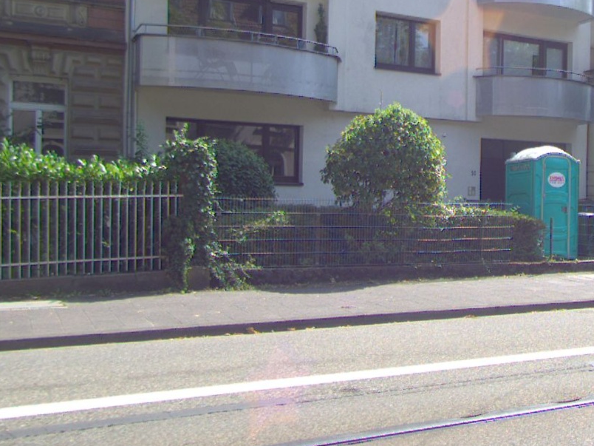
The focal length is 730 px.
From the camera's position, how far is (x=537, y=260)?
1328 cm

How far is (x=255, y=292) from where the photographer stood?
1006cm

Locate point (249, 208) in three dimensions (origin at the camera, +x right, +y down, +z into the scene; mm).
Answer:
(-763, -227, 12408)

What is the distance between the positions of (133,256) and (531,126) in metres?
12.4

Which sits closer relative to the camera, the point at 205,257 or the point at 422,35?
the point at 205,257

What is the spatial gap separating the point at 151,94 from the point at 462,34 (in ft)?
27.0

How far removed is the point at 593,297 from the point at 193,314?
19.2ft

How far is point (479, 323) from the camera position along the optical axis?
8135mm

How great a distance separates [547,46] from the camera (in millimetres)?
20613

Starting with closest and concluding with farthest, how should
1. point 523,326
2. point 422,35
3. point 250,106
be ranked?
point 523,326
point 250,106
point 422,35

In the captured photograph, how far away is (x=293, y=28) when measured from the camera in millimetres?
20529

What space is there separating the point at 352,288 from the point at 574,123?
518 inches

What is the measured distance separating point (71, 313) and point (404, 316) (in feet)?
12.2

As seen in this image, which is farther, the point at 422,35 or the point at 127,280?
the point at 422,35

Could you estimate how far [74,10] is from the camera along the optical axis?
51.9 feet

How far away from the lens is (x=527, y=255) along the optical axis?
43.3 ft

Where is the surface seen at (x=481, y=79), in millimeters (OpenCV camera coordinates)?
(4899, -3651, 18760)

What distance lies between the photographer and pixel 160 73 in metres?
15.4

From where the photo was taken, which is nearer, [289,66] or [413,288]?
[413,288]

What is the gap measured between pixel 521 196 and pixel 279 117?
6131 millimetres

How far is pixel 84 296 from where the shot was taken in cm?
949

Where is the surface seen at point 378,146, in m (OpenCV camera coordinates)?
(1.37, -1.22, 12.02)

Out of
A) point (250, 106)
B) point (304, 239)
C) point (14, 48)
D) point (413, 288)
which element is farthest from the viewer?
point (250, 106)
